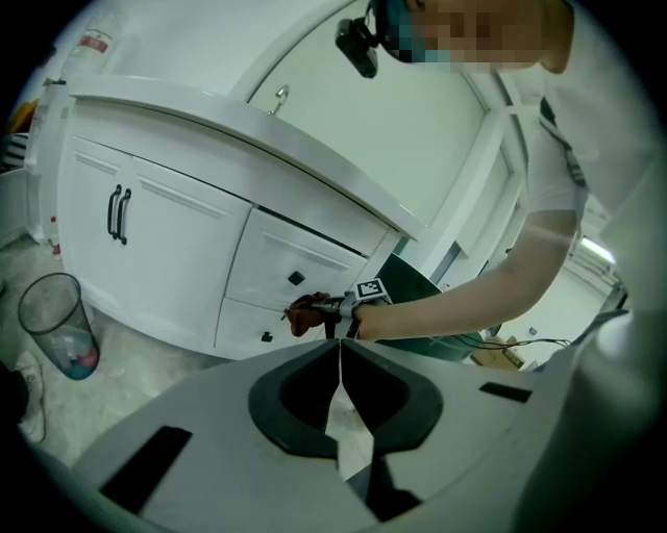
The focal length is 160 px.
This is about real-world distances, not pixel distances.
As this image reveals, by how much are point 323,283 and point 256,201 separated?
0.240 metres

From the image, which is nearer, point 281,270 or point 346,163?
point 346,163

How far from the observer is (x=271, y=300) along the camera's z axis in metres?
0.367

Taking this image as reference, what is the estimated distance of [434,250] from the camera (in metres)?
1.168

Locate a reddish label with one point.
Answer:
[93,43]

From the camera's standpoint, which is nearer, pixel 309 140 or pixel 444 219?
pixel 309 140

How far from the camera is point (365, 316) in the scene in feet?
1.029

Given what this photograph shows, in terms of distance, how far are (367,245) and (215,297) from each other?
38.5cm

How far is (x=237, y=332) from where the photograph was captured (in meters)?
0.378

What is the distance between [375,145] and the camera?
2.628ft

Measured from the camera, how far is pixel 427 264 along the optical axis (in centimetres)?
121.5

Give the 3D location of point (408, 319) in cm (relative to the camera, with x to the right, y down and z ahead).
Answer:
(13.4, 10.1, 27.1)

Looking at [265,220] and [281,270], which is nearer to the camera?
[265,220]

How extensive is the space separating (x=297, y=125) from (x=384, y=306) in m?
0.914

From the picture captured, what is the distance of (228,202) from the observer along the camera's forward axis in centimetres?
24.3

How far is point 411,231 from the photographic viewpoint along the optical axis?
0.352 metres

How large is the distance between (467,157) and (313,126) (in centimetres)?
140.7

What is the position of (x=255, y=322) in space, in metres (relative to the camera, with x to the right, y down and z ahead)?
(-0.215, 0.154, 0.381)
